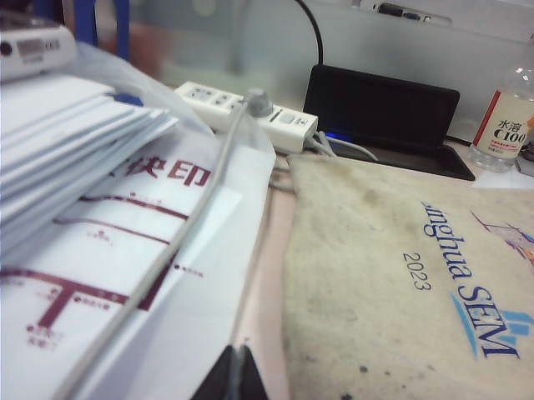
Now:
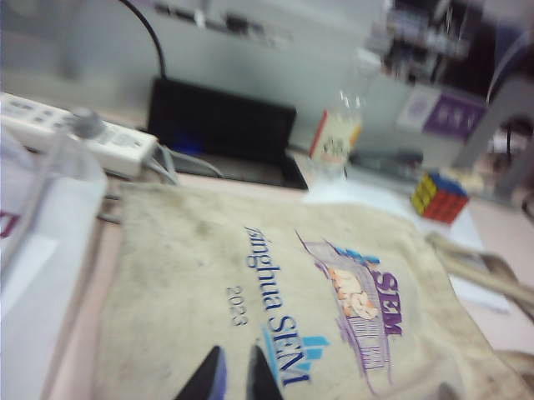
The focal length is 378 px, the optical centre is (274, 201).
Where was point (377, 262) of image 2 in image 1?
out of view
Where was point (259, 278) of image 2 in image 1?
[440, 247]
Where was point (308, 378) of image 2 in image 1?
[515, 352]
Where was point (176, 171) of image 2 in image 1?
[334, 153]
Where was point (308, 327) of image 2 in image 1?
[507, 302]
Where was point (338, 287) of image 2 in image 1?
out of view
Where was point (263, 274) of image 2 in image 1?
[445, 243]
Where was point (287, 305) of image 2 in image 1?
[478, 277]
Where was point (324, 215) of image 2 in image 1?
[502, 200]
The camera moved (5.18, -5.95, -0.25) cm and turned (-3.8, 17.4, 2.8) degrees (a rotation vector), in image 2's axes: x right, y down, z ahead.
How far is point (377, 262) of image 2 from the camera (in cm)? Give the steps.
In image 1: out of view, so can't triangulate
Estimated depth ≈ 43.1 cm
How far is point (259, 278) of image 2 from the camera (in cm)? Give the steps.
In image 1: (440, 247)
Lens distortion: small
Without the rotation = (440, 247) rotated by (3.8, -17.4, -2.8) degrees = (317, 214)
Shift in y = 214 - 278 = -64 px
Pixels from centre = 214 - 201 = 13 px
Depth = (focal length × move down - pixels from centre × move ahead) / shift = (378 × (-5.95) - 13 × (-0.25)) / (-64) = (-2249.1 - (-3.25)) / (-64) = -2245.85 / (-64) = 35.1 cm
